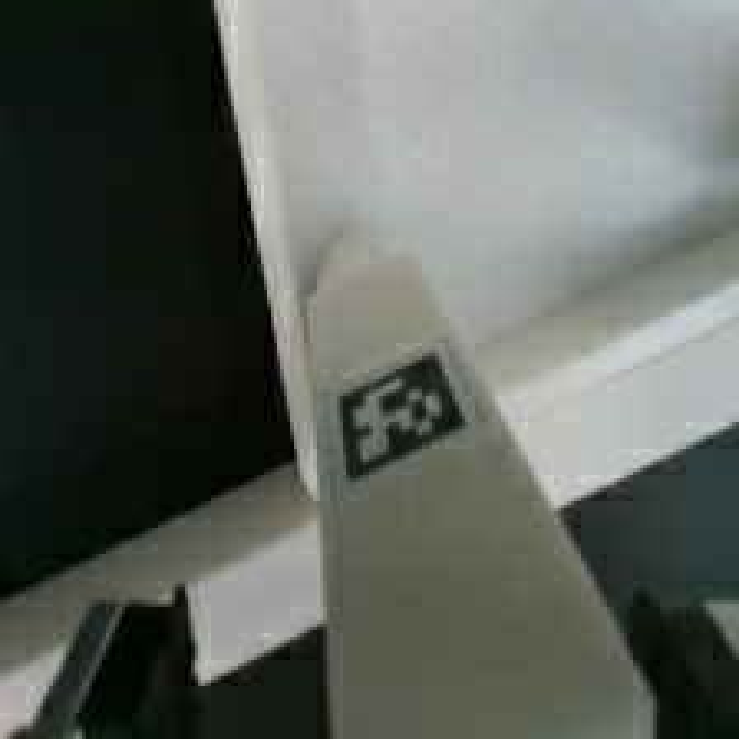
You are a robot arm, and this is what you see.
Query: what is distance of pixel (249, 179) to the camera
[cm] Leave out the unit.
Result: 13.9
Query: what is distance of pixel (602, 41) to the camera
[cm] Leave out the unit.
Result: 17.1
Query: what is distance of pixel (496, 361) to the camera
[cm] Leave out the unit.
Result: 17.6
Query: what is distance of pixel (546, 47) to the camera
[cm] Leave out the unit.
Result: 16.9
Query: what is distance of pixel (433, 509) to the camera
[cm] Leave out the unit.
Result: 7.8
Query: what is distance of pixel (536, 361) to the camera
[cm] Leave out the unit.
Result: 16.9
